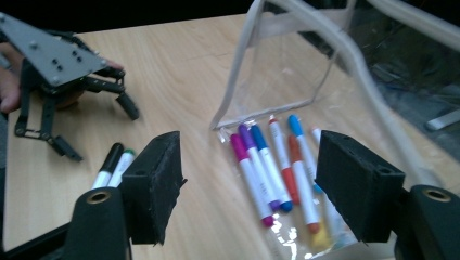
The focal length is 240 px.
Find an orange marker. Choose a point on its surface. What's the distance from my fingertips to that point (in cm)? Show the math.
Where the fingertips would meet: at (248, 148), depth ≈ 11.2 cm
Orange marker: at (304, 186), depth ≈ 29.6 cm
Forward = object depth − fingertip depth = 29.6 − 11.2 = 18.4 cm
Right of the fingertips ≈ 8.6 cm
Down from the fingertips ≈ 6.2 cm
Total distance = √(forward² + right² + down²) = √(18.4² + 8.6² + 6.2²) = 21.2 cm
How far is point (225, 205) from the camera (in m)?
0.29
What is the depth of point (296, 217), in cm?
29.0
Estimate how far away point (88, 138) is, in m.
0.33
